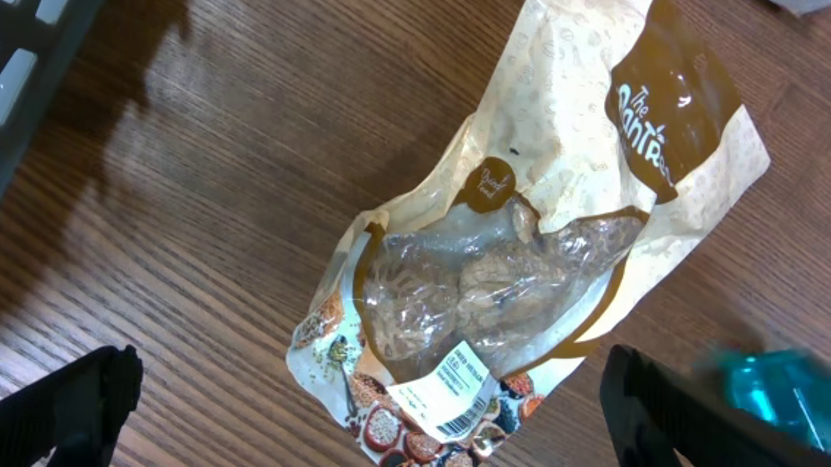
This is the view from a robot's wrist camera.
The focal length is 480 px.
In the wrist camera view, aligning the jaws with the white barcode sticker at column 458, row 388 takes a move of 3.7 centimetres right and 8.0 centimetres down.
Distance from the fingertips to the snack bag at column 540, row 233: 11.4 centimetres.
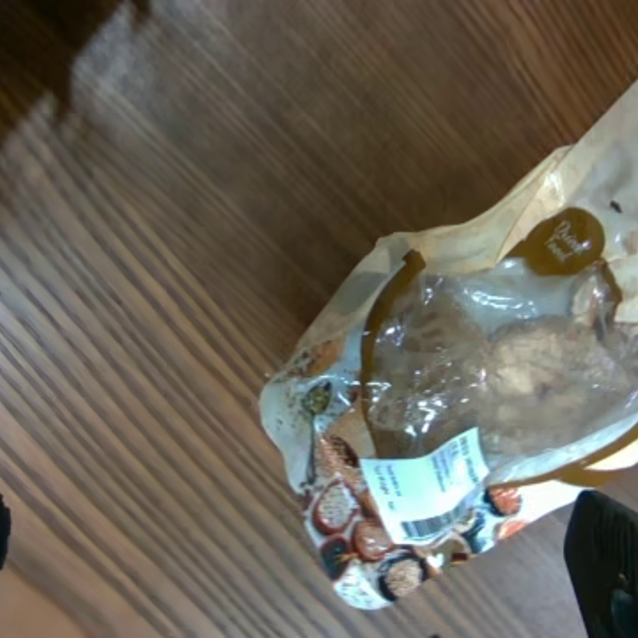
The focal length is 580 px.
Distance from the fingertips to the white barcode label at column 422, row 502: 10.7 centimetres.
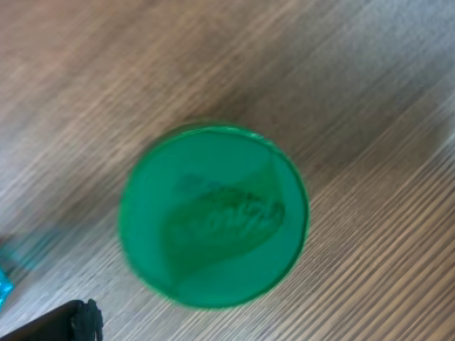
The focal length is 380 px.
Distance from the fingertips to the round green tub at column 215, row 213: 5.1 centimetres.
